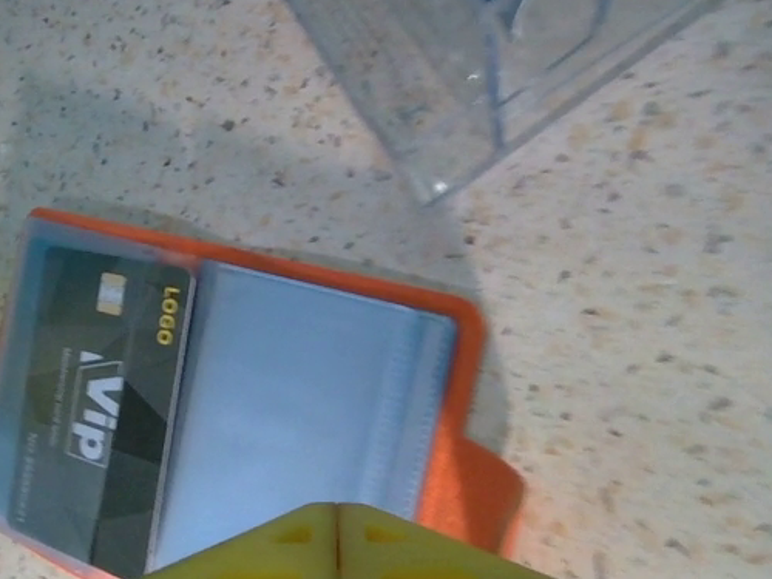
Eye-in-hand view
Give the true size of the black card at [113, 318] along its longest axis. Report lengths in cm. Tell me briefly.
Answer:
The longest visible dimension of the black card at [113, 318] is 8.5 centimetres.
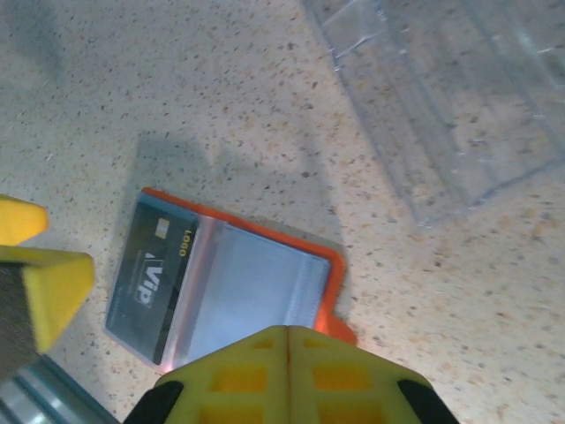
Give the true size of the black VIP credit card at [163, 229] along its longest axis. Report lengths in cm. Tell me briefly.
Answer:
The longest visible dimension of the black VIP credit card at [163, 229] is 9.1 centimetres.
